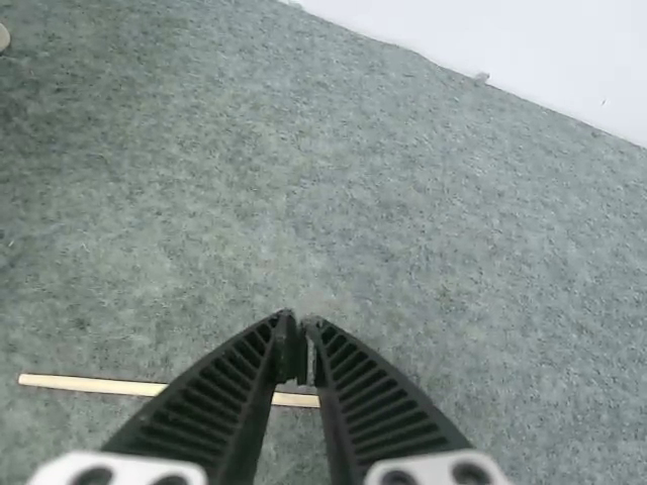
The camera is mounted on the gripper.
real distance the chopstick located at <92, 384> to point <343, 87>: 26.0 cm
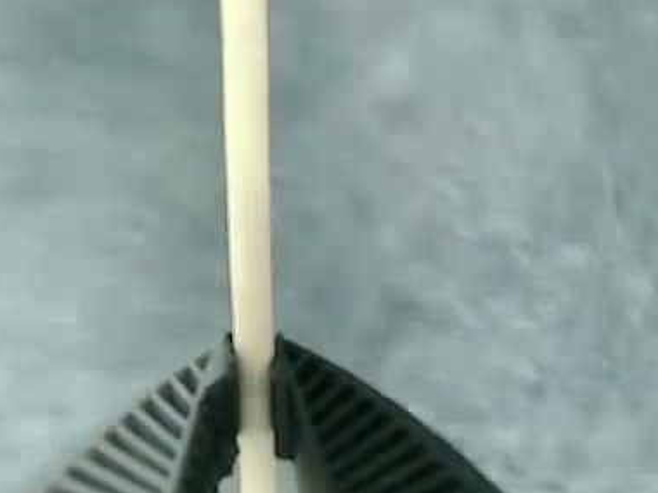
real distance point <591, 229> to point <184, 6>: 8.7 cm
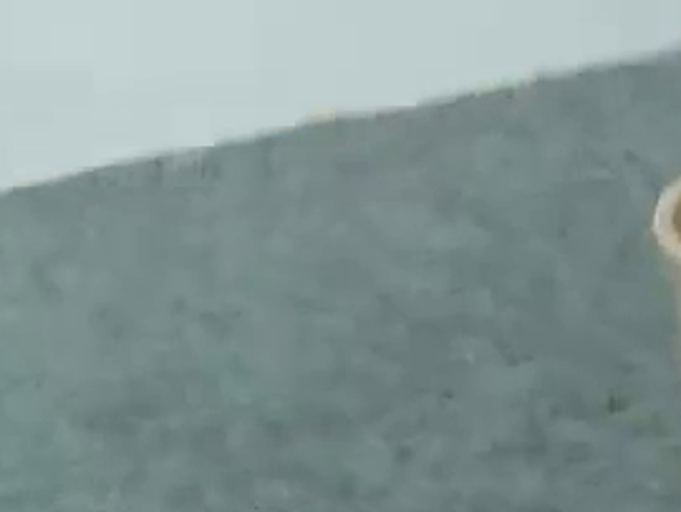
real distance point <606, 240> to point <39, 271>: 21.4 cm
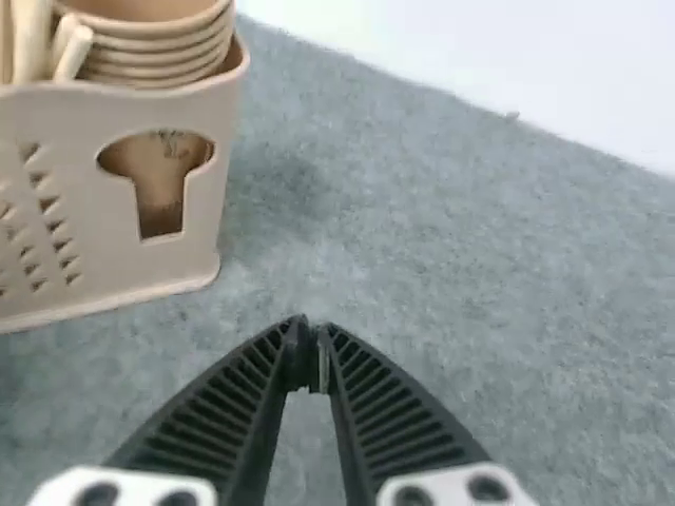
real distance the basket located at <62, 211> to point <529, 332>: 29.4 cm
